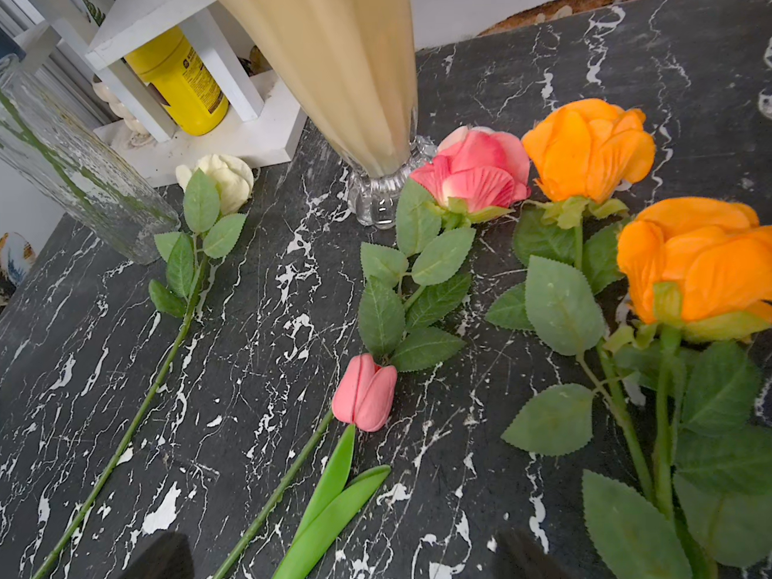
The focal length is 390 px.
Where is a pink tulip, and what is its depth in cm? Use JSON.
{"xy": [363, 392], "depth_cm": 24.7}
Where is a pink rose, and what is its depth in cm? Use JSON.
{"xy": [473, 168], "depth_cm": 27.1}
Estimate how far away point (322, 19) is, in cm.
20.5
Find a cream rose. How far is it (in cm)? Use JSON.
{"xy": [222, 180], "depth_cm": 41.5}
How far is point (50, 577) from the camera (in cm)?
33.2
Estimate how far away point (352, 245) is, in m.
0.351
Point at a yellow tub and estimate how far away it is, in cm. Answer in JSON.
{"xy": [177, 84], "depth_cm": 46.4}
